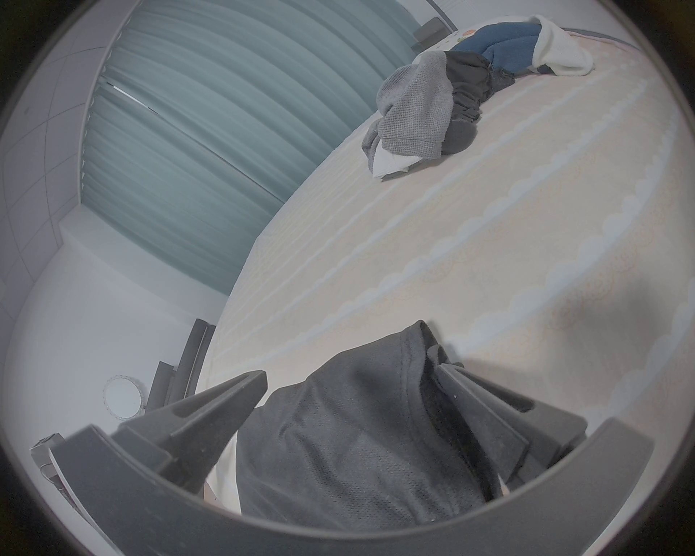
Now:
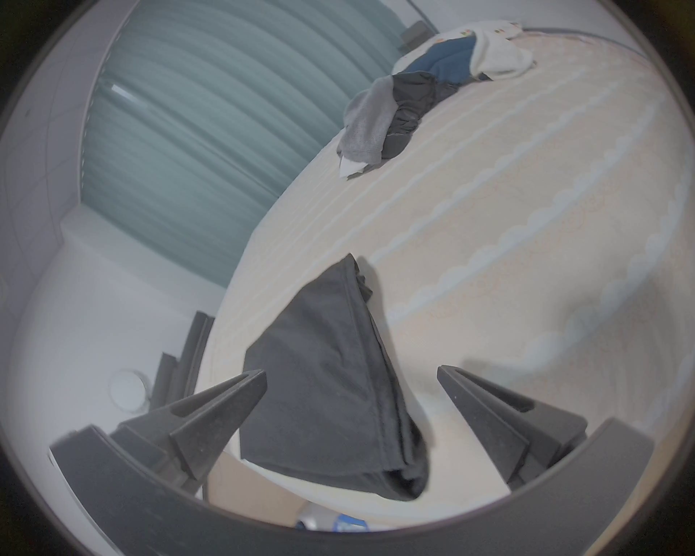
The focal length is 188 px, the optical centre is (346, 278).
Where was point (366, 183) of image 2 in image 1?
[421, 186]
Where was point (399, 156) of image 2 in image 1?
[467, 152]
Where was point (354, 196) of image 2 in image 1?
[403, 204]
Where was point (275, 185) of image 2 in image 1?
[281, 191]
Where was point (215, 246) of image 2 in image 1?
[217, 252]
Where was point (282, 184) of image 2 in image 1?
[289, 189]
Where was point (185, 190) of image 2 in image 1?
[186, 193]
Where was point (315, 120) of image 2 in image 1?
[326, 121]
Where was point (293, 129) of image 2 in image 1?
[302, 129]
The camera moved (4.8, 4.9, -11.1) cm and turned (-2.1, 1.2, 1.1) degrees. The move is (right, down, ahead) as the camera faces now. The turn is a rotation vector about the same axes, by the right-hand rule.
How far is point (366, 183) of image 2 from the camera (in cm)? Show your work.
Same point in image 1: (421, 186)
Lens distortion: too large to triangulate
Depth ≈ 31.5 cm
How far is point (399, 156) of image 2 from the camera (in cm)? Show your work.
Same point in image 1: (467, 152)
Lens distortion: too large to triangulate
Depth ≈ 27.9 cm
